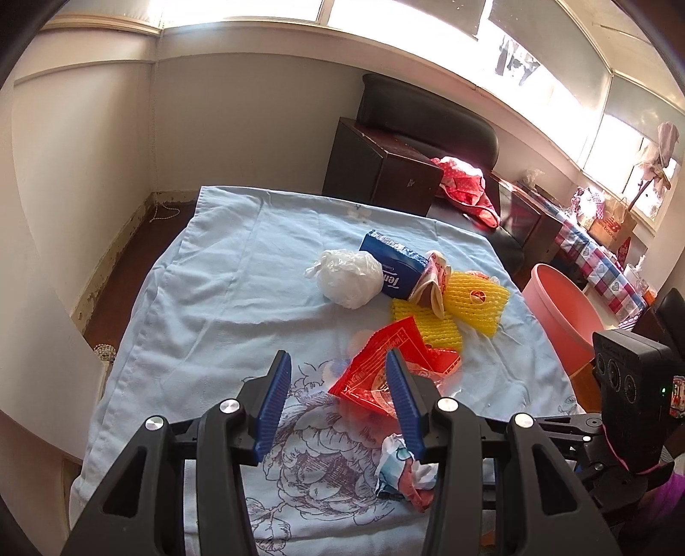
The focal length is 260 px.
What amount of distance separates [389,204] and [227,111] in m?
0.905

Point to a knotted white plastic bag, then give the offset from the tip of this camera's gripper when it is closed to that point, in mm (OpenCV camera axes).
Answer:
[349,278], offset (9, -45, 104)

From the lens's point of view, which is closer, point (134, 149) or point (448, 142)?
point (134, 149)

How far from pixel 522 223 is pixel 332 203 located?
0.944 m

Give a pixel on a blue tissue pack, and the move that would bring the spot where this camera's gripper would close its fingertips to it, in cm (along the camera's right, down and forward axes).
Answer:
(394,265), offset (5.8, -6.1, 14.4)

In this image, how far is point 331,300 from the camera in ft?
0.846

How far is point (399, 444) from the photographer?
146 mm

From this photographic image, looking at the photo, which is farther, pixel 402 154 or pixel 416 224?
pixel 402 154

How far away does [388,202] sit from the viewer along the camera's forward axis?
2.224ft

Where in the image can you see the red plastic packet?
(381, 368)

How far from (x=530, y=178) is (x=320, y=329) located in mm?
2100

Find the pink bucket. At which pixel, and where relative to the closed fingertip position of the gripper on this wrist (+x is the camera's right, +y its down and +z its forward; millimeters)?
(565, 308), offset (501, 5, 294)

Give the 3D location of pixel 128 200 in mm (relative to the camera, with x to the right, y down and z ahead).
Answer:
(-955, -408, 856)

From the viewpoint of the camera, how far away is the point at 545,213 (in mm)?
779

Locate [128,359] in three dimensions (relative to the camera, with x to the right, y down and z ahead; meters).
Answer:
(-0.167, 0.054, 0.154)

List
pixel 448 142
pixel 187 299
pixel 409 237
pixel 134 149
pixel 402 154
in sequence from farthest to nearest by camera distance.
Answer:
pixel 448 142 > pixel 134 149 > pixel 402 154 > pixel 409 237 > pixel 187 299

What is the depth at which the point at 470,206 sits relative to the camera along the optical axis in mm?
910

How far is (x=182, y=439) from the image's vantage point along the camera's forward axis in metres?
0.063

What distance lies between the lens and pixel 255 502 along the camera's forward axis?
0.116 m

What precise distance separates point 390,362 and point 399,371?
1.3 cm

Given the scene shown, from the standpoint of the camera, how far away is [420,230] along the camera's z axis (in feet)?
1.406
